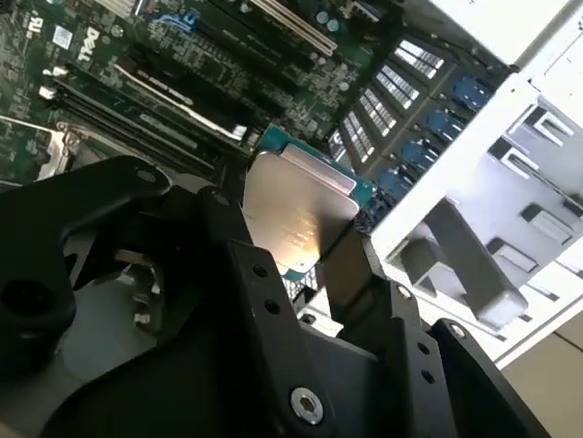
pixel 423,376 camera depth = 85 mm
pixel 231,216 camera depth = 109 mm
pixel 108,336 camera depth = 354 mm
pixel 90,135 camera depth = 337 mm
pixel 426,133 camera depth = 223 mm
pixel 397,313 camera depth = 109 mm
